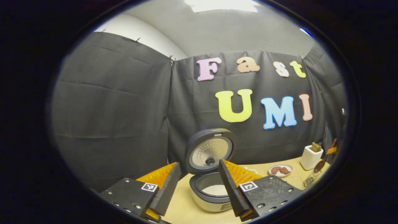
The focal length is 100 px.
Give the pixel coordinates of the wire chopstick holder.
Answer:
[310,178]

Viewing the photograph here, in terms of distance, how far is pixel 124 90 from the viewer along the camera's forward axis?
0.686m

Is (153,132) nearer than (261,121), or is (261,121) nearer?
(261,121)

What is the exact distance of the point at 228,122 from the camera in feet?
2.728

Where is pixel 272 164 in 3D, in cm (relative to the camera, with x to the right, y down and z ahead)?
(60.5, 47.4, 54.8)

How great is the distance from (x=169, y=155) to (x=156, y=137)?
10.76 inches

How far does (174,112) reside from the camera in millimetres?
1042

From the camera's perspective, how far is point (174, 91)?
111.8 centimetres

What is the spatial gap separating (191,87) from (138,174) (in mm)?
1166

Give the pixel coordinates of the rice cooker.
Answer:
(211, 199)

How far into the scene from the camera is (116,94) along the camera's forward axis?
0.612 metres

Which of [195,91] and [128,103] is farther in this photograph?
[195,91]

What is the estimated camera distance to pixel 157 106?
0.984 m

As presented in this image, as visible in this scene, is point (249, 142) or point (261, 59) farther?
point (261, 59)

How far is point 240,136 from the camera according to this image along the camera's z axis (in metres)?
0.775

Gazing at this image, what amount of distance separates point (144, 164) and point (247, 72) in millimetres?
1456

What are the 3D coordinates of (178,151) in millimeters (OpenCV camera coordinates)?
(-213, 437, 948)

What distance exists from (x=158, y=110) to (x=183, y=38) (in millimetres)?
3121

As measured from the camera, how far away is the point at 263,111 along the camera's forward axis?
0.745 metres
